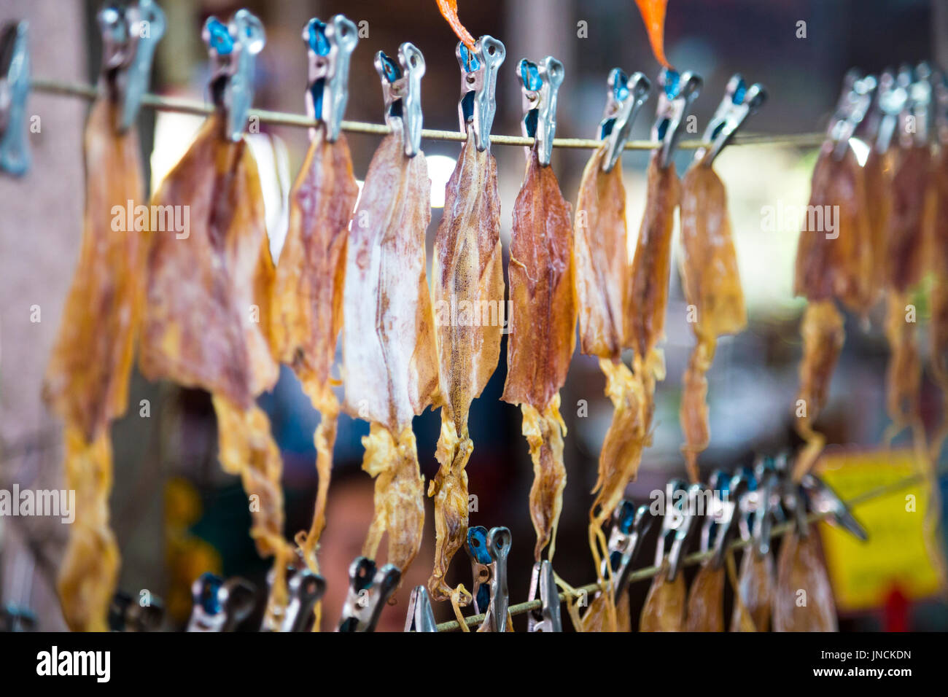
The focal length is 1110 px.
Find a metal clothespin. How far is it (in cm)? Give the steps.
Pixel: (233, 65)
Edge pixels: (233, 141), (238, 9)
Span in pixels = sqrt((238 - 233)^2 + (141 - 9)^2) = 132 px
Physical span: about 6.0 cm
Distance from the camera = focal length * physical span / span in pixels = 1110 * 6.0 / 132 = 50.5 cm
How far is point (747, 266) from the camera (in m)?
0.66
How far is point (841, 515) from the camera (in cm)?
70.4
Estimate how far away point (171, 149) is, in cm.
51.3
